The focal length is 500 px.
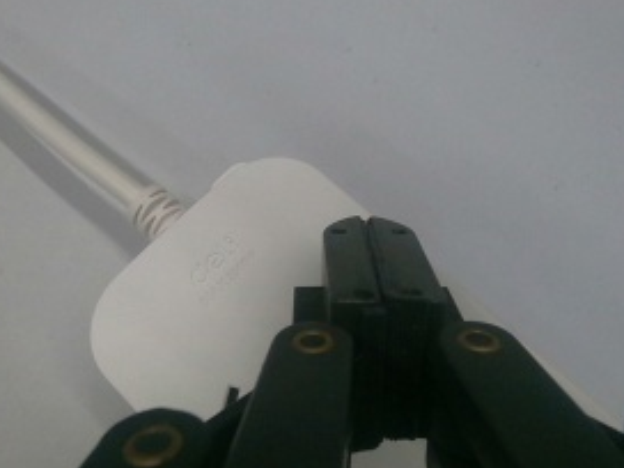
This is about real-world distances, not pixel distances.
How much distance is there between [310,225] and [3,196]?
98 mm

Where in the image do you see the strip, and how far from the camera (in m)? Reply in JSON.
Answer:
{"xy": [191, 287], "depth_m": 0.110}

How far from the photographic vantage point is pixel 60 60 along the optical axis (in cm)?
16.5

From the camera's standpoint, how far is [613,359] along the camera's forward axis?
0.14 meters

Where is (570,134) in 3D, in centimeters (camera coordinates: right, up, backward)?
(8.5, 3.3, -16.3)

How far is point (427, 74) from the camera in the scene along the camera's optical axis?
0.554ft

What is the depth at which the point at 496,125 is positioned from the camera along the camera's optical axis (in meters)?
0.16

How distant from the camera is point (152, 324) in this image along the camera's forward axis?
0.350ft

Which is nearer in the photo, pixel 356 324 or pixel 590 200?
pixel 356 324

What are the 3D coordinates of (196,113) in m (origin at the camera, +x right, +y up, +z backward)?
(-0.037, 0.039, -0.160)

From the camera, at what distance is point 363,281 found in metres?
0.08

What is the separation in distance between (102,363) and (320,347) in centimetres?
5.6

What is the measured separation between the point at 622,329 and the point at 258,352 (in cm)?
10.6

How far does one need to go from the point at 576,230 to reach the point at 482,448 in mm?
116

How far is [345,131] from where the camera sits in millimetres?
160

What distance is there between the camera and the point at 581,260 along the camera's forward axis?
0.487 ft

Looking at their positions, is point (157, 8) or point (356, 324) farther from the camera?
point (157, 8)

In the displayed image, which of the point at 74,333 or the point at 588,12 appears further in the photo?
the point at 588,12
